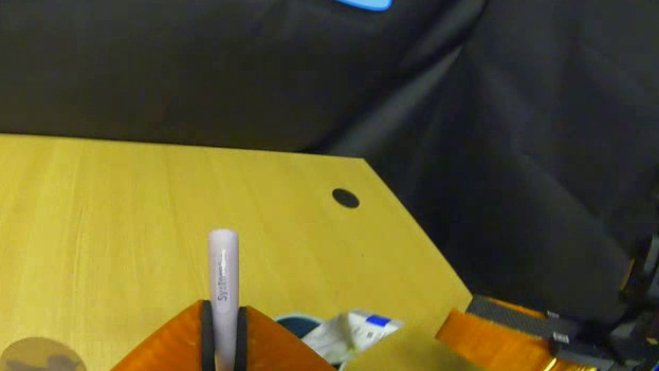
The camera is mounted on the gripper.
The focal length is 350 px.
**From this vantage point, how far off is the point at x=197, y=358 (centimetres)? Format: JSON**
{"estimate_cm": 9.0}

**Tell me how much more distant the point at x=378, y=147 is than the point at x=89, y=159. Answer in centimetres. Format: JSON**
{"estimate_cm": 41.2}

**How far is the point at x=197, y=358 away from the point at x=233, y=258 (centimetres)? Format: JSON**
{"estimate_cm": 5.0}

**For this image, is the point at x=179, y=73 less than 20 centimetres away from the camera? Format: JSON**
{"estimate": false}

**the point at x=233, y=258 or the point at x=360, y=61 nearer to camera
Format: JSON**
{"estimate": "point at x=233, y=258"}

